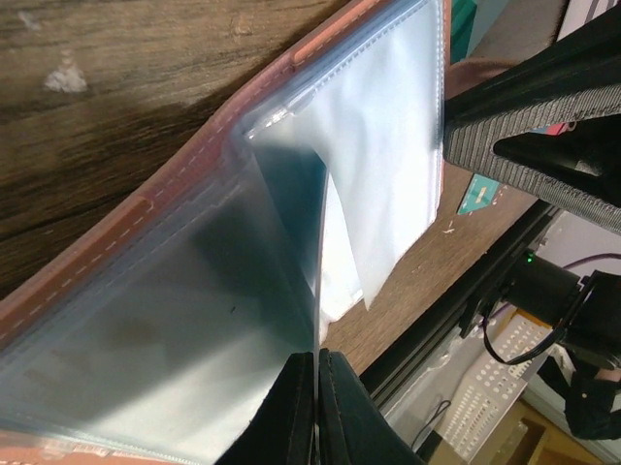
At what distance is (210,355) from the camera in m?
0.096

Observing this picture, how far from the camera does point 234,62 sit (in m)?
0.074

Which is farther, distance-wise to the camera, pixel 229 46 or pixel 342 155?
pixel 342 155

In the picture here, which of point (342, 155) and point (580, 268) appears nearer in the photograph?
point (342, 155)

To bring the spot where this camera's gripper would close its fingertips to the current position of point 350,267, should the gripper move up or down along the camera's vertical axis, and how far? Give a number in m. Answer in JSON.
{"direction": "up", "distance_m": 0.024}

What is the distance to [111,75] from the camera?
6.0cm

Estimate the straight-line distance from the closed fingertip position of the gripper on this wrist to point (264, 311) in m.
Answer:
0.022

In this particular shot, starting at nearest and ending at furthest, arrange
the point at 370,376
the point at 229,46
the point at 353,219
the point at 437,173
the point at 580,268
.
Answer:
1. the point at 229,46
2. the point at 353,219
3. the point at 437,173
4. the point at 370,376
5. the point at 580,268

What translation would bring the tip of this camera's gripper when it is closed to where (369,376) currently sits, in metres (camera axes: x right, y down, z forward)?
(0.038, 0.065, 0.175)

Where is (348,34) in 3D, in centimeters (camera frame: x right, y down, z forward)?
(0.8, -4.6, 8.7)

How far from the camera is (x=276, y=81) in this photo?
0.081m

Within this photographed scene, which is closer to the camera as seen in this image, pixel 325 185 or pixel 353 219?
pixel 325 185

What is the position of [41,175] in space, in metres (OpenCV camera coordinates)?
(-0.043, -0.010, 0.060)

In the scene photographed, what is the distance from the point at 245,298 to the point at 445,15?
100 mm

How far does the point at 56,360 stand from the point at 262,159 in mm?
53

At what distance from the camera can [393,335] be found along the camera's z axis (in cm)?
25.1

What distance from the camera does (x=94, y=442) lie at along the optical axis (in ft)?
0.267

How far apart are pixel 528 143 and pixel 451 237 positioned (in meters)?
0.112

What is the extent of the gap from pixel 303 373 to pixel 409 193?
0.078 meters

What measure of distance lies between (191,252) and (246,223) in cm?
1.4

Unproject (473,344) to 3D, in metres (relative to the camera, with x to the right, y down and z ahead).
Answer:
(0.234, 0.160, 0.557)

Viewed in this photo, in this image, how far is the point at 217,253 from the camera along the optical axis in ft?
0.270

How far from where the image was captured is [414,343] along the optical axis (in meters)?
0.304

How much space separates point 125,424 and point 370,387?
8.48 inches

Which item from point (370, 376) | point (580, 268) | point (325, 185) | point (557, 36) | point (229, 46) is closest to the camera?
point (229, 46)

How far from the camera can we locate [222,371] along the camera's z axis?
0.104 m

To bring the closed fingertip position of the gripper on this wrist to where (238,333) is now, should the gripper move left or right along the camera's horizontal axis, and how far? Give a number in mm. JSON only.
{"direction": "left", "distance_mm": 21}
